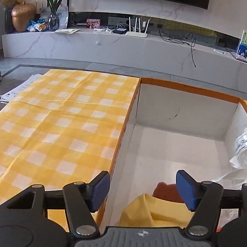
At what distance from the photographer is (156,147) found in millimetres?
361

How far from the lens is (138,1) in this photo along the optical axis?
1557 millimetres

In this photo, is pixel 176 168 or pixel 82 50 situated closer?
pixel 176 168

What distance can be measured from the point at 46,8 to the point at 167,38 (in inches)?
53.45

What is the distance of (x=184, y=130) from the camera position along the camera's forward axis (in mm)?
393

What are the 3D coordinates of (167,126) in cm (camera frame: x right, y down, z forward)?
(9.3, 0.7, 39.7)

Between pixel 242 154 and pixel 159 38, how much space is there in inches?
63.57

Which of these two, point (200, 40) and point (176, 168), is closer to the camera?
point (176, 168)

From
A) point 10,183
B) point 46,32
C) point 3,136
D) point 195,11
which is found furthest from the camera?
point 46,32

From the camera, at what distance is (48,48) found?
1.792 metres

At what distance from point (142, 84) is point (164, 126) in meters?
0.102

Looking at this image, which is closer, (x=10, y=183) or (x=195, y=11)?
(x=10, y=183)

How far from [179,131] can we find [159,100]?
8.3 centimetres

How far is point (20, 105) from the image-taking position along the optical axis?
455 mm

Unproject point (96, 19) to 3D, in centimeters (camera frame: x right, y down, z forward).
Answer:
(-30.6, -106.9, 176.0)

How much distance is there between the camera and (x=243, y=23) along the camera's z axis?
140.2 cm

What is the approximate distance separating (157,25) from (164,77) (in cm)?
54.1

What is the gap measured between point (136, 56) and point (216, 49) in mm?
769

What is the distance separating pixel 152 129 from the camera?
1.315ft

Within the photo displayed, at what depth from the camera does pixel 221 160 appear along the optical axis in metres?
0.335

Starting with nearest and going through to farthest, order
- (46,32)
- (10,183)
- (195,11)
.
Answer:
(10,183) → (195,11) → (46,32)

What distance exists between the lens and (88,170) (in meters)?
0.311

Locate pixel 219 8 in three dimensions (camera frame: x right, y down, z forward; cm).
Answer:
(86.0, -109.3, 139.4)
